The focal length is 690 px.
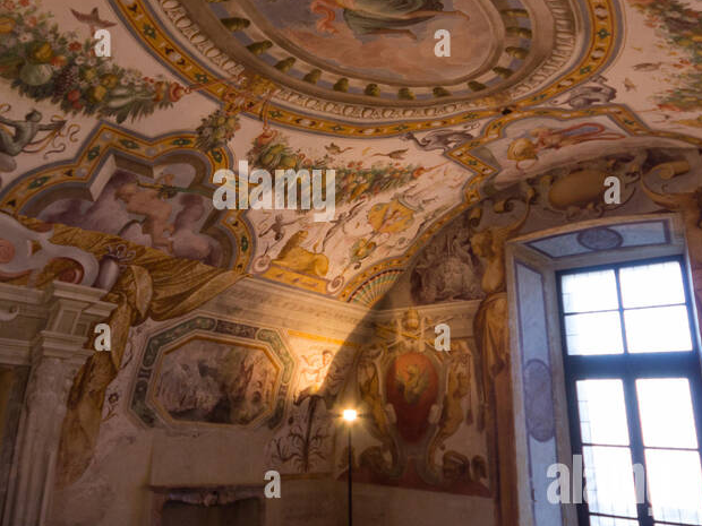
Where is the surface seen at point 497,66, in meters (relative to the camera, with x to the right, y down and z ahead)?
(1.25, -1.73, 6.13)

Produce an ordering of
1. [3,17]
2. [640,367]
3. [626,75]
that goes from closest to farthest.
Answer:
[3,17] → [626,75] → [640,367]

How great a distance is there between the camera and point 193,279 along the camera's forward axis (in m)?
7.72

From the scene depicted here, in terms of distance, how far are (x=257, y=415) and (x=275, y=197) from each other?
3.31 metres

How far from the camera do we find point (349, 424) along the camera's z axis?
1054 centimetres

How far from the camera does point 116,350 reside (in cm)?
732

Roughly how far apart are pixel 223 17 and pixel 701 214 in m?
5.77

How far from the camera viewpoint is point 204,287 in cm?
789

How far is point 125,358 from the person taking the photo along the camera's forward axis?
24.6 feet

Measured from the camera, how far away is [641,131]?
25.2 ft

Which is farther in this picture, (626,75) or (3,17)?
(626,75)

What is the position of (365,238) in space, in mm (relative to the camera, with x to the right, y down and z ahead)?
(146, -339, 9151)

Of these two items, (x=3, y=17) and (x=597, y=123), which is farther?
(x=597, y=123)

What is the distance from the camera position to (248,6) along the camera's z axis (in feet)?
17.0

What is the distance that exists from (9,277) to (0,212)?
0.76 metres

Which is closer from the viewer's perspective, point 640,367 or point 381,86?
point 381,86

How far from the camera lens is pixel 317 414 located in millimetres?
10222

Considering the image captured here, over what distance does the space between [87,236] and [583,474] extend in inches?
270

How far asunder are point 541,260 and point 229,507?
5534mm

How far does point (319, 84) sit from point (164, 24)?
5.29ft

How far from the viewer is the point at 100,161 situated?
6.15 metres

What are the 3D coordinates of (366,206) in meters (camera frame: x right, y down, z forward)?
(0.15, -0.71, 8.59)

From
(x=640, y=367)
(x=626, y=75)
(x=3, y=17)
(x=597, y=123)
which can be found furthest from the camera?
(x=640, y=367)
